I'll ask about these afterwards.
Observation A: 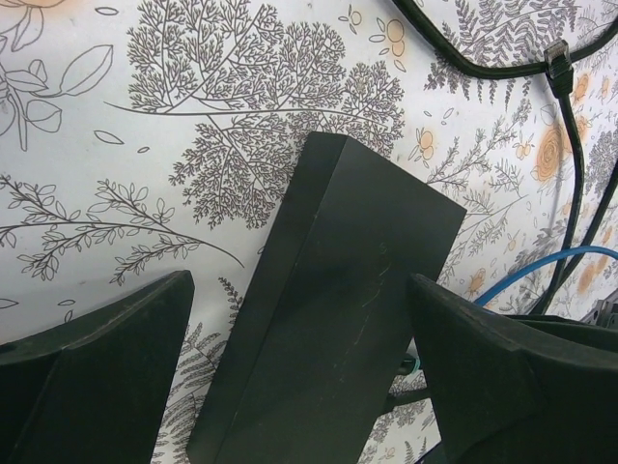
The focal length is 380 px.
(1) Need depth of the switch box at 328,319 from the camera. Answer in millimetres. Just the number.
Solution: 169
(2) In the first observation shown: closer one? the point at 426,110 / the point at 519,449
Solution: point at 519,449
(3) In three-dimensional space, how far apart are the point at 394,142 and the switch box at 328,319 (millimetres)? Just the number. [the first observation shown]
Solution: 96
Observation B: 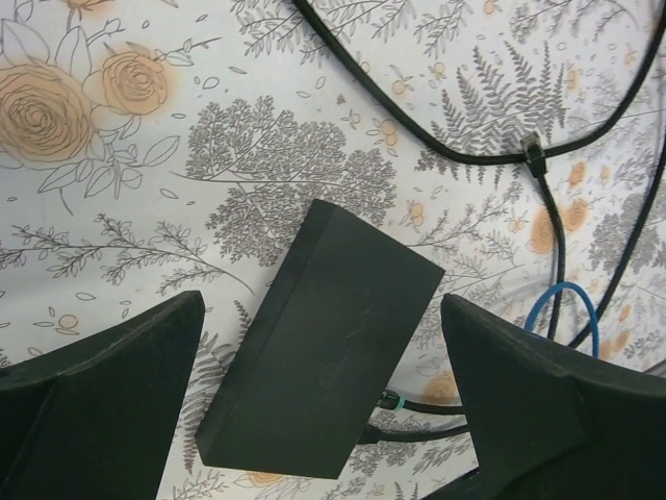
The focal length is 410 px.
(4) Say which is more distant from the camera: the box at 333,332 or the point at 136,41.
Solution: box at 333,332
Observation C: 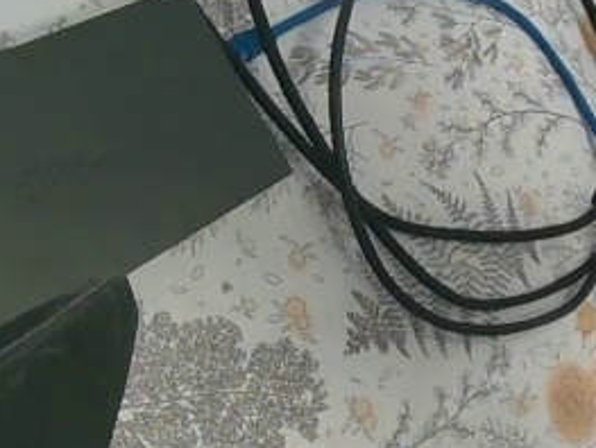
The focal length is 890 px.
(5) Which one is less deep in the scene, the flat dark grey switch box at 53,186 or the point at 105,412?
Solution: point at 105,412
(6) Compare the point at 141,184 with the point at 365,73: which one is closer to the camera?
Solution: point at 141,184
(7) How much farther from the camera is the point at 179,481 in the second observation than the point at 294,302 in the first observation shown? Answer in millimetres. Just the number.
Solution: 88
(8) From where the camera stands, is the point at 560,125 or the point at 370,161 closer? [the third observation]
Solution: point at 370,161
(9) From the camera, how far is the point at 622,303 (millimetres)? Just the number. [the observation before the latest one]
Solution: 461
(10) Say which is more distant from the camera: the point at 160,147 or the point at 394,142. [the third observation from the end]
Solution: point at 394,142
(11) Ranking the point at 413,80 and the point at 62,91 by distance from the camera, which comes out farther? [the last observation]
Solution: point at 413,80
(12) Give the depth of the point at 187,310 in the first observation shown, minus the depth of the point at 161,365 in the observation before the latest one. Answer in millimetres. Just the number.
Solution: 30
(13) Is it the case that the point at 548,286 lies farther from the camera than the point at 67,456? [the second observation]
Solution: Yes.
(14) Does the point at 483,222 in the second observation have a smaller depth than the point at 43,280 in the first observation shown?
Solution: No.
